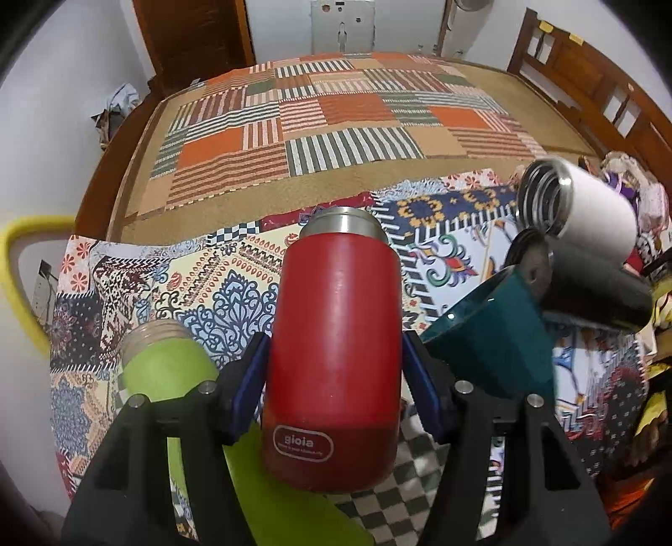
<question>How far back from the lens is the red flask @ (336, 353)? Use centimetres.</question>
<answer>~8.7 cm</answer>
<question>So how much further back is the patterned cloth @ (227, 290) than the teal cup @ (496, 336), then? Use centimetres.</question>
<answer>~8.8 cm</answer>
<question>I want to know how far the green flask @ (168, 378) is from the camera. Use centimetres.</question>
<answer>~10.0 cm</answer>
